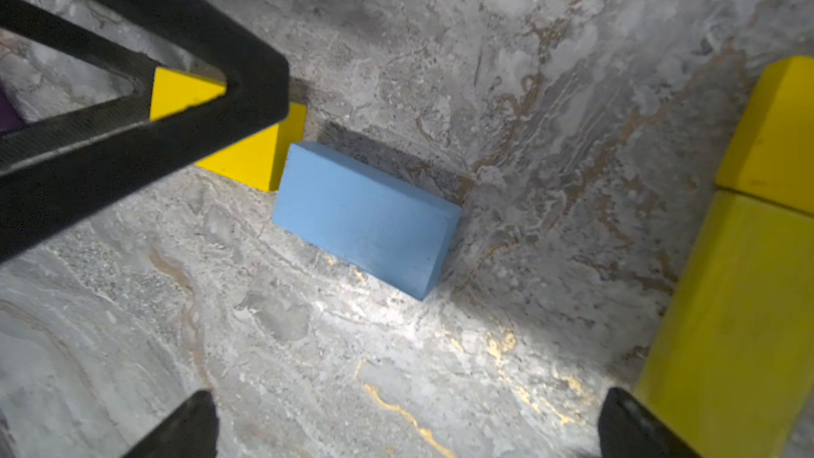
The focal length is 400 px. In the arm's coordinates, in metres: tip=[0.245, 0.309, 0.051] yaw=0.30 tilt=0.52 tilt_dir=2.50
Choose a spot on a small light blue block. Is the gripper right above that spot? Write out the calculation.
Small light blue block: at (376, 221)
Spot straight below the gripper: (456, 337)
Gap right in the picture ≈ -0.023 m
Gap up in the picture ≈ 0.038 m
Picture right, in the arm's axes = (cos(yaw), sin(yaw)) = (cos(0.30), sin(0.30)) = (0.955, 0.296)
Picture up, in the arm's axes = (-sin(yaw), cos(yaw)) = (-0.296, 0.955)
Move = gap right × picture right + gap up × picture up = -0.023 × (0.955, 0.296) + 0.038 × (-0.296, 0.955) = (-0.033, 0.029) m
Target = tip + move = (0.245, 0.309) + (-0.033, 0.029) = (0.212, 0.338) m
Distance to move = √((-0.033)² + 0.029²) = 0.044 m
Lined up (within 0.02 m)? 0.044 ≥ 0.02, so no
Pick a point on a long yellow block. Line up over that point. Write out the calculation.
Long yellow block: at (252, 161)
Spot straight below the gripper: (456, 337)
Gap right in the picture ≈ -0.067 m
Gap up in the picture ≈ 0.056 m
Picture right, in the arm's axes = (cos(yaw), sin(yaw)) = (cos(0.30), sin(0.30)) = (0.955, 0.296)
Picture up, in the arm's axes = (-sin(yaw), cos(yaw)) = (-0.296, 0.955)
Move = gap right × picture right + gap up × picture up = -0.067 × (0.955, 0.296) + 0.056 × (-0.296, 0.955) = (-0.081, 0.034) m
Target = tip + move = (0.245, 0.309) + (-0.081, 0.034) = (0.164, 0.343) m
Distance to move = √((-0.081)² + 0.034²) = 0.088 m
Lined up before the move (within 0.02 m)? 0.088 ≥ 0.02, so no
